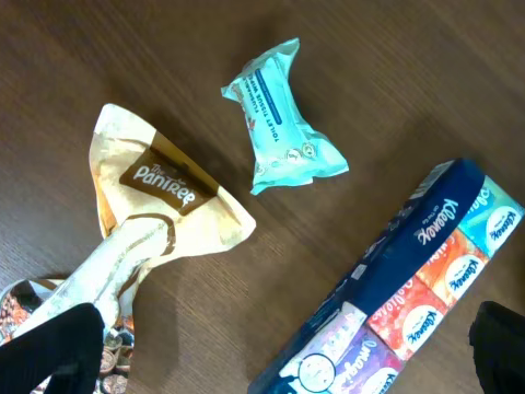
Which of the snack pouch or the teal wipes packet at x=282, y=118 has the larger y coordinate if y increases upward in the image?
[1] the snack pouch
[2] the teal wipes packet
[2] the teal wipes packet
After rotating the image 360 degrees, does the snack pouch appear to the left of the teal wipes packet at x=282, y=118?
[1] yes
[2] no
[1] yes
Which sideways error, left or right from the camera's view, does the gripper have when the multicolour tissue pack is the reference?
[1] right
[2] left
[2] left
Measuring the gap starting at the gripper and ending at the multicolour tissue pack, which direction would the ruler point, from the camera's view, right or left?
[1] right
[2] left
[1] right
To move the snack pouch farther from the frame's centre, would a right or left pan of the camera help?
[1] left
[2] right
[2] right
